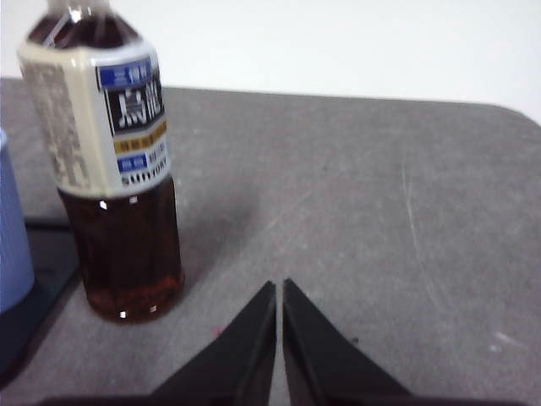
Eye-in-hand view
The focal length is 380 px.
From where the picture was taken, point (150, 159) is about 0.20 m away.
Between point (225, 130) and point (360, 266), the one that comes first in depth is point (360, 266).
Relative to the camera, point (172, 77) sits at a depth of 0.66 m.
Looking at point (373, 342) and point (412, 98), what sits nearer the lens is point (373, 342).
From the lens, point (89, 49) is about 0.16 m away.
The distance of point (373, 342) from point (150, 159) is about 0.18 m.
